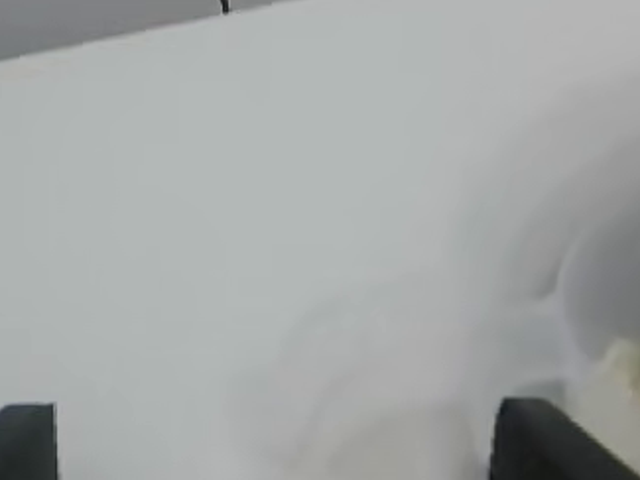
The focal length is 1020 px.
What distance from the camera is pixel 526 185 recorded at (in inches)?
13.83

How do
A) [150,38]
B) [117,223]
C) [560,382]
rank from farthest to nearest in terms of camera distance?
1. [150,38]
2. [117,223]
3. [560,382]

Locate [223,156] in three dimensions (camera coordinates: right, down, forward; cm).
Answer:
(-3.6, -3.2, 38.4)

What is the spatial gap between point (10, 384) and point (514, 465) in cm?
23.6

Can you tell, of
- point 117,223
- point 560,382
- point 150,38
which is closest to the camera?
point 560,382

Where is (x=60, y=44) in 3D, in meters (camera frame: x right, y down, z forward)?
(-0.135, -0.102, 0.529)

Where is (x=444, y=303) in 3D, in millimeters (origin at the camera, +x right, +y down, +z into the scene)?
(39, 20, 317)

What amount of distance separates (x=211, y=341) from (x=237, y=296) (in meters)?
0.02

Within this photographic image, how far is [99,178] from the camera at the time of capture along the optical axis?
0.39 metres

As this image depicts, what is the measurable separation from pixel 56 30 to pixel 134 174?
17.6 cm

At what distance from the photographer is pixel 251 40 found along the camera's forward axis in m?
0.44

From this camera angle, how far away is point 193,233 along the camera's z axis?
0.35 meters

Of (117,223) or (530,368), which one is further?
(117,223)

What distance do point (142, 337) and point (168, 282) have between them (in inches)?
0.95

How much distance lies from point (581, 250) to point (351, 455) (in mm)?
104

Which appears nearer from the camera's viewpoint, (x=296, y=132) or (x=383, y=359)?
(x=383, y=359)

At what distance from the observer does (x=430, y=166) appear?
1.200ft

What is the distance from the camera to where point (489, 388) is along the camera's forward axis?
0.955 feet

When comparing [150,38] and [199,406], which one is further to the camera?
[150,38]

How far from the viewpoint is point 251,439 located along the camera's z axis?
28.8 centimetres

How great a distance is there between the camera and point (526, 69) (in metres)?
0.40

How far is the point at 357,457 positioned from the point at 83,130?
196 mm

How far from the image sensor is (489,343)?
304mm
